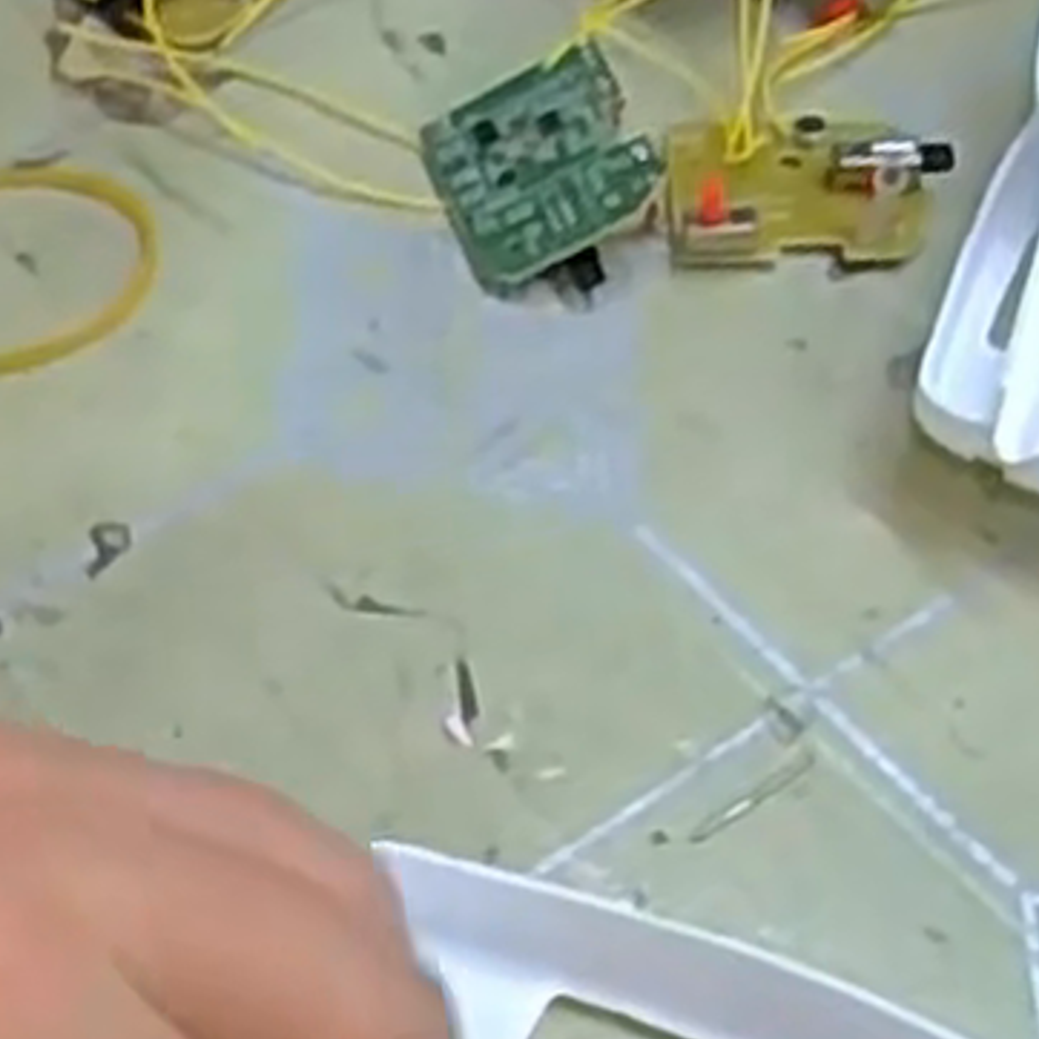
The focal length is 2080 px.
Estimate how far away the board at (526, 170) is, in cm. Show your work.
Endpoints: (485, 90), (589, 290)
True span ~ 3.8 cm
Apparent span = sqrt((589 - 485)**2 + (290 - 90)**2) = 225 px
Depth = focal length * true span / apparent span = 2080 * 3.8 / 225 = 35.1 cm
